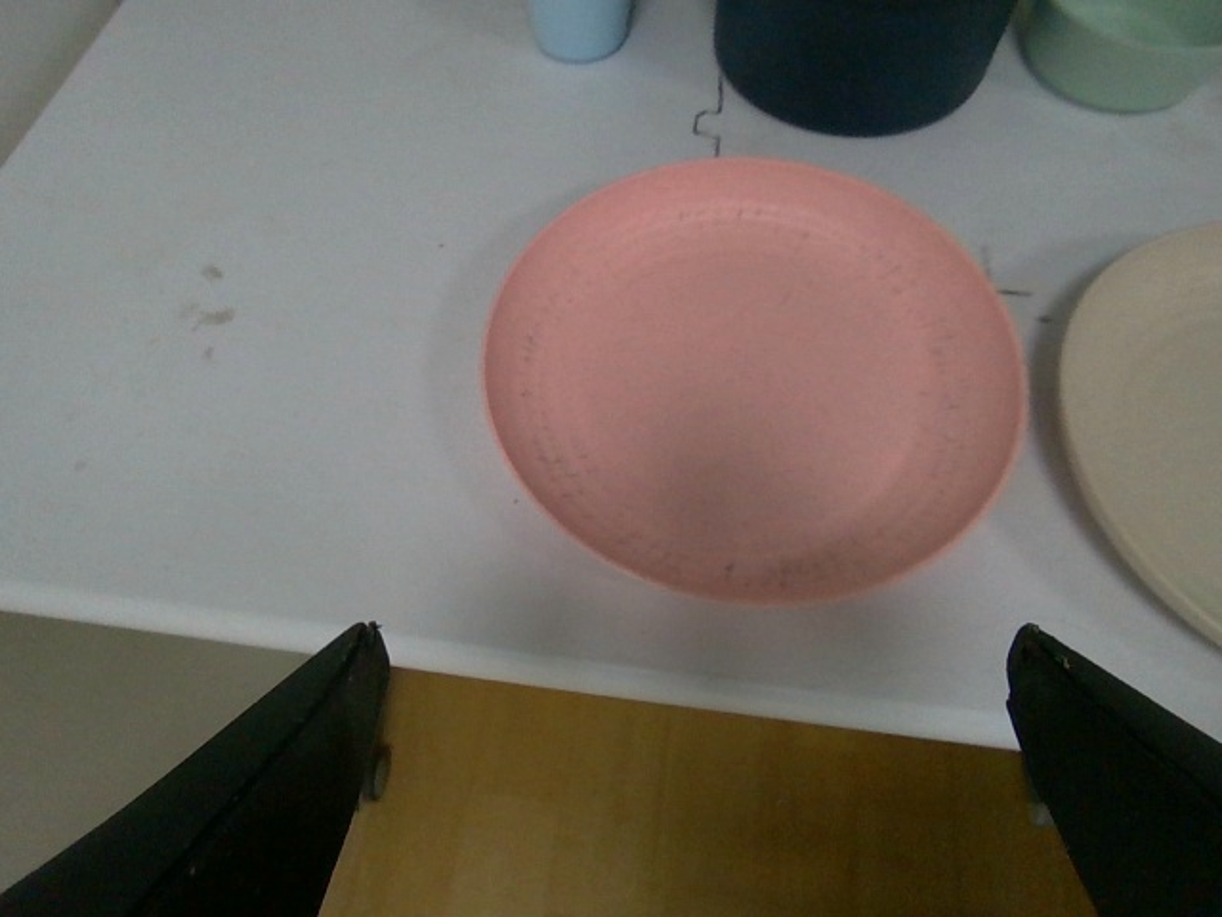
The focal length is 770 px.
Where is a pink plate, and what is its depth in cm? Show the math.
Pixel: (755, 373)
Opposite edges: (484, 381), (1026, 381)
Span in the image = 1026 - 484 = 542 px
Real span: about 22.2 cm
Depth = focal length * real span / span in the image = 770 * 22.2 / 542 = 31.5 cm
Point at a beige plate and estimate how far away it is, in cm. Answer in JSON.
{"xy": [1165, 440], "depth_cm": 31.6}
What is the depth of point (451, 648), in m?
0.293
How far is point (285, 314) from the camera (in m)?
0.372
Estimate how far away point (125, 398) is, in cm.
35.1
